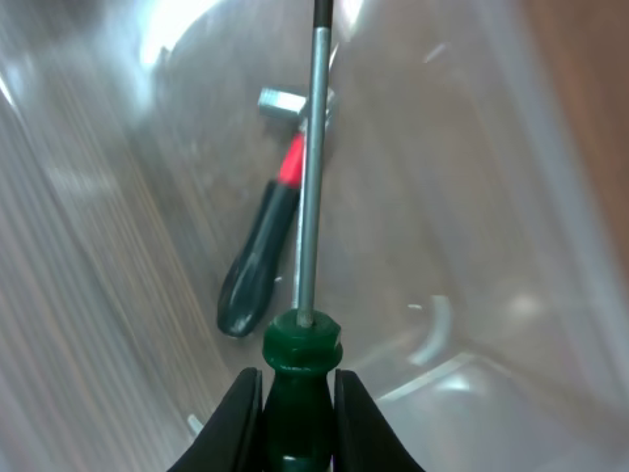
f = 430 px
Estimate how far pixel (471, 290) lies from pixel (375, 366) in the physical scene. ~0.065 m
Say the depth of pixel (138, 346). ~0.213 m
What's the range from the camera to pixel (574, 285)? ~0.237 m
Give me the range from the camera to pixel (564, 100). ~0.230 m
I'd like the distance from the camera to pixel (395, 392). ~0.230 m
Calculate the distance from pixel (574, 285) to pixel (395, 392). ~0.115 m
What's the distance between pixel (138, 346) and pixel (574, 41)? ~0.279 m
